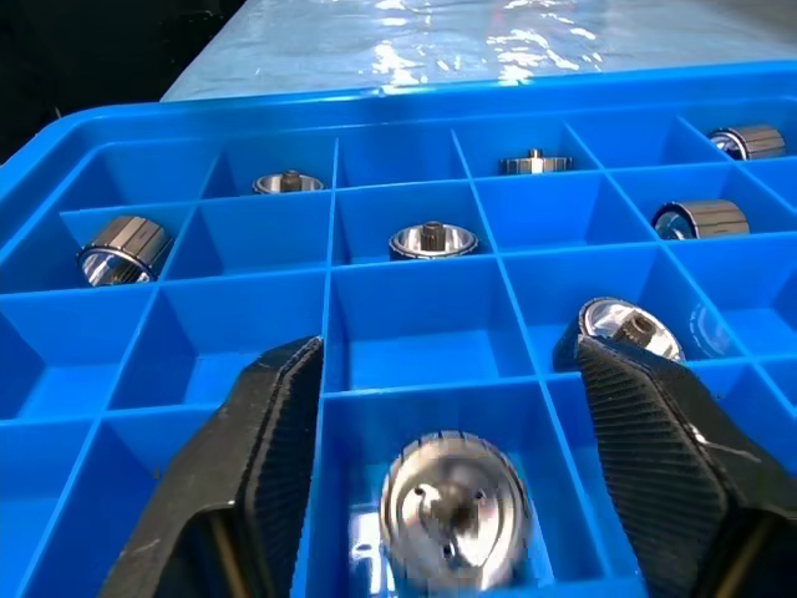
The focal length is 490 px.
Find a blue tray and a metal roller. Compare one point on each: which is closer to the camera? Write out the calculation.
Blue tray: at (410, 336), depth ≈ 17.8 cm
Metal roller: at (455, 512), depth ≈ 11.1 cm
Compare the depths: 11.1 < 17.8
Answer: metal roller
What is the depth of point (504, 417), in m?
0.134
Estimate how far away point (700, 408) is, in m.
0.071
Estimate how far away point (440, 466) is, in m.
0.116
